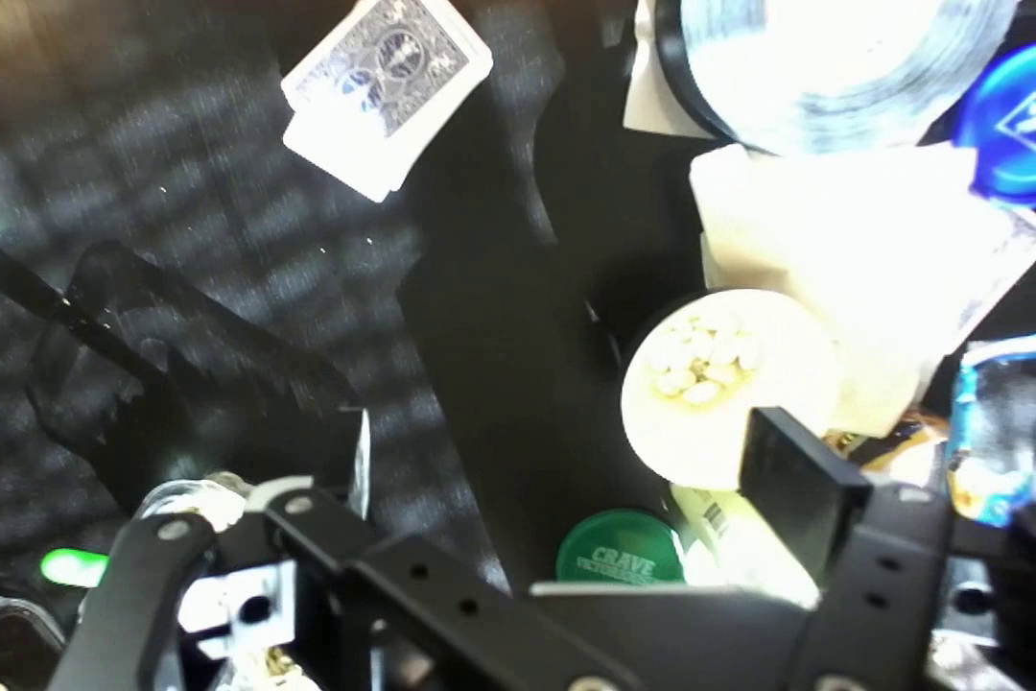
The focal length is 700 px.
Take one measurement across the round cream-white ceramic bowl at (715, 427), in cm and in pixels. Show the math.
True span ≈ 11.3 cm
Opposite edges: (633, 449), (817, 324)
Span in pixels = √((817 − 633)² + (449 − 324)²) = 222 px
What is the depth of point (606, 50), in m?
0.38
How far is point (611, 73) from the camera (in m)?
0.38
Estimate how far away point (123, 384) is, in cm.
44.7
